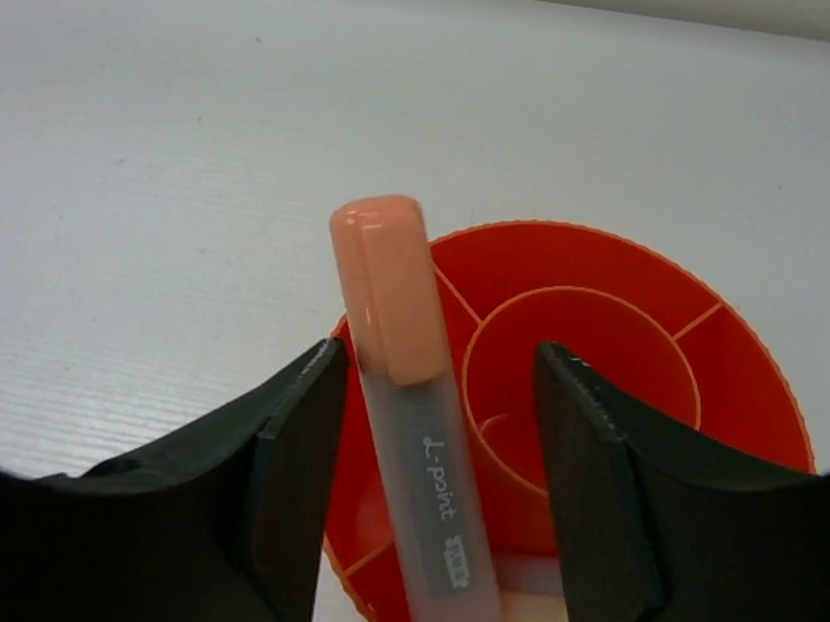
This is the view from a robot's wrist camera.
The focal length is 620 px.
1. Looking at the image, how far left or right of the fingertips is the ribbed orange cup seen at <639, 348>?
0.060 meters to the right
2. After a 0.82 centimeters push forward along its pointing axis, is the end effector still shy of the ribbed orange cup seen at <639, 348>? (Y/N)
Y
